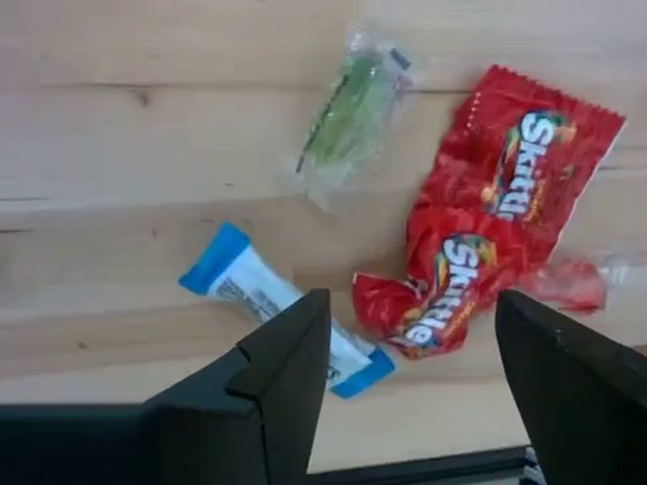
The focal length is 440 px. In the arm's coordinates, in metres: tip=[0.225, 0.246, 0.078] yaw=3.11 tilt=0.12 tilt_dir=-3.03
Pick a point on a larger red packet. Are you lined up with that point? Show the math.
Larger red packet: pixel (527, 140)
Going straight down, the gripper lands at: (385, 220)
Gap right in the picture ≈ 0.056 m
Gap up in the picture ≈ 0.034 m
Picture right, in the arm's axes = (cos(yaw), sin(yaw)) = (cos(3.11), sin(3.11)) = (-1.000, 0.032)
Picture up, in the arm's axes = (-sin(yaw), cos(yaw)) = (-0.032, -1.000)
Move = gap right × picture right + gap up × picture up = 0.056 × (-1.000, 0.032) + 0.034 × (-0.032, -1.000) = (-0.057, -0.032) m
Target = tip + move = (0.225, 0.246) + (-0.057, -0.032) = (0.168, 0.214) m
Distance to move = √((-0.057)² + (-0.032)²) = 0.065 m
Lined up (within 0.02 m)? 0.065 ≥ 0.02, so no
